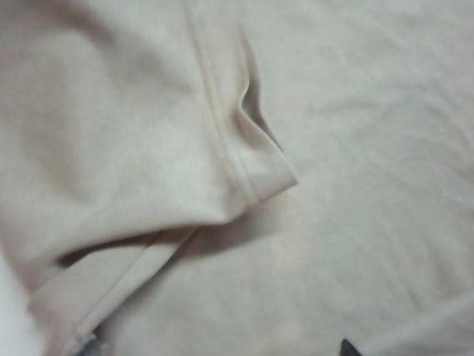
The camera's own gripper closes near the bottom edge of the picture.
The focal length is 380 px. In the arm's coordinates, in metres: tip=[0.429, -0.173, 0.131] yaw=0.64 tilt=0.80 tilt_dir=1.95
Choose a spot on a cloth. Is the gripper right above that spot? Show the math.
Cloth: pixel (112, 178)
Spot straight below the gripper: (181, 327)
Error right in the image ≈ -0.038 m
Error up in the image ≈ 0.067 m
Image right, in the arm's axes = (cos(yaw), sin(yaw)) = (cos(0.64), sin(0.64)) = (0.802, 0.597)
Image up, in the arm's axes = (-sin(yaw), cos(yaw)) = (-0.597, 0.802)
Move = error right × image right + error up × image up = -0.038 × (0.802, 0.597) + 0.067 × (-0.597, 0.802) = (-0.070, 0.031) m
Goal = tip + move = (0.429, -0.173) + (-0.070, 0.031) = (0.359, -0.142) m
Distance to move = √((-0.070)² + 0.031²) = 0.077 m
Lined up (within 0.02 m)? 0.077 ≥ 0.02, so no
